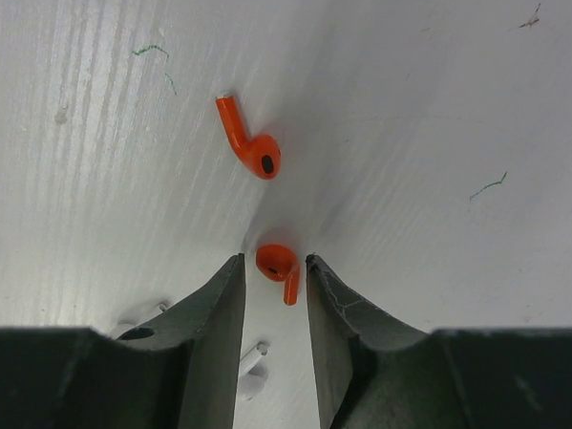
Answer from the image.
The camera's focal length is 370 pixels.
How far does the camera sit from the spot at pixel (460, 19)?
It's 122 mm away.
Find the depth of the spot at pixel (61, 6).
110 mm.
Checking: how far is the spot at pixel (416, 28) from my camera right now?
Somewhere near 122 mm.
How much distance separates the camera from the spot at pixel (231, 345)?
I'd estimate 94 mm.
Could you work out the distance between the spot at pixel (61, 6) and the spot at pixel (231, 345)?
111 mm or so.
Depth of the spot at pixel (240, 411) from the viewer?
203 mm.
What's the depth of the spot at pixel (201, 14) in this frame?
Depth: 115 mm.
